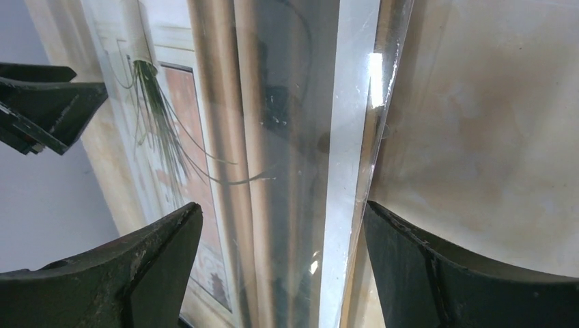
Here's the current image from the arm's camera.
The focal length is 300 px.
How far is it from the spot at pixel 143,46 over to the spot at pixel 259,156 (centimetres)? Roughly is fine. around 14 cm
How long would a straight line from the spot at pixel 412,80 to the spot at pixel 225,190 be (centimetres)? Roughly is fine. around 16 cm
I want to know how far the spot at pixel 225,190 is from the camera. (Unit: centimetres) Roughly is fine. around 24 cm
In the actual world, the spot at pixel 490,241 is how far from the spot at pixel 263,271 (centimetres)? Roughly is fine. around 17 cm
